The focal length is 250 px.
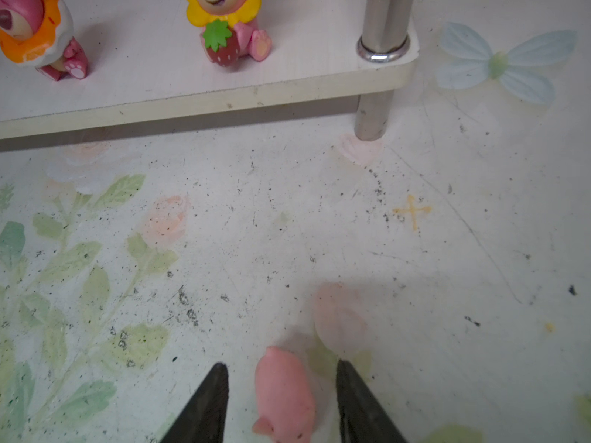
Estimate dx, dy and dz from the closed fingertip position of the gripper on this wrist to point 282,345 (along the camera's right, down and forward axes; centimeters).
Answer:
(-0.2, 2.2, 6.8)

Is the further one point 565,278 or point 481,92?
point 481,92

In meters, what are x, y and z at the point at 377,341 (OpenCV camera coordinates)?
(0.051, 0.070, 0.155)

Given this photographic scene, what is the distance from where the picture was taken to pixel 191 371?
0.159 m

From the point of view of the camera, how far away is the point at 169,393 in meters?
0.155

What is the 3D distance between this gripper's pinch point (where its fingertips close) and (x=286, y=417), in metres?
0.048

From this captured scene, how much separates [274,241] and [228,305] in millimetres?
55

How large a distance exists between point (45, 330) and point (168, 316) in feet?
0.353

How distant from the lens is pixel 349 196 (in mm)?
197

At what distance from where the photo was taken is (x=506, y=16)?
0.830 ft

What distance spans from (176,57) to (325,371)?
23.3 cm

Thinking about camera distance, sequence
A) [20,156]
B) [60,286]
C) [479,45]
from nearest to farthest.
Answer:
1. [60,286]
2. [479,45]
3. [20,156]

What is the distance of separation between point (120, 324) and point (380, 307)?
0.623 feet

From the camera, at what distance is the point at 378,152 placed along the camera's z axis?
21.1 cm

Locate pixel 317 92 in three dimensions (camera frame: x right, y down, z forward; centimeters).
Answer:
(1.4, -7.8, 16.7)

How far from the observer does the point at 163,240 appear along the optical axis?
0.202 metres

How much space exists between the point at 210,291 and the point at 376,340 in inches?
4.67

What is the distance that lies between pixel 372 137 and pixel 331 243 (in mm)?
93

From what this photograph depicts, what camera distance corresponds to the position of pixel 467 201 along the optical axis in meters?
0.185

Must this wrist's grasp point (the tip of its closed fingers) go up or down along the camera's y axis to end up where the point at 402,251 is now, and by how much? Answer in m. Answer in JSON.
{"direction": "up", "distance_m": 0.035}

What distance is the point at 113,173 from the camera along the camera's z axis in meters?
0.239

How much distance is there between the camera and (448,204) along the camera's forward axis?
0.610 feet

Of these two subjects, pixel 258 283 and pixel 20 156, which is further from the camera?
pixel 20 156

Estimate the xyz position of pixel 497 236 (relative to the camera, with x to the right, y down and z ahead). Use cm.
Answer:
(13.3, 1.0, 17.3)

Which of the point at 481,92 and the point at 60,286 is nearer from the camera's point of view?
the point at 60,286

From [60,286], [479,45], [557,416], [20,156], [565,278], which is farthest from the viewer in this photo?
[20,156]

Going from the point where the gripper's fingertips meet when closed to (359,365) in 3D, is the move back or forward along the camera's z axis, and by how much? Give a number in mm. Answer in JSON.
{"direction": "forward", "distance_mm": 60}
